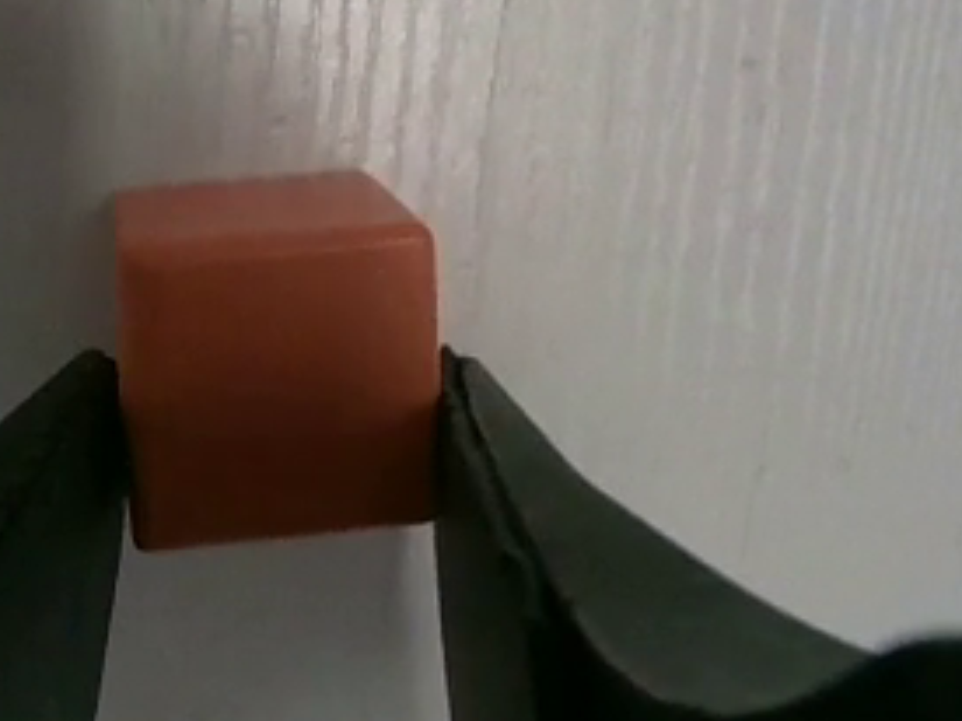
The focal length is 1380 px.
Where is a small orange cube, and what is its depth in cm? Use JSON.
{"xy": [274, 327], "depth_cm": 12.8}
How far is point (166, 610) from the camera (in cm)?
16.1
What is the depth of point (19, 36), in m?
0.144
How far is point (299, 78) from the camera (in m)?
0.150
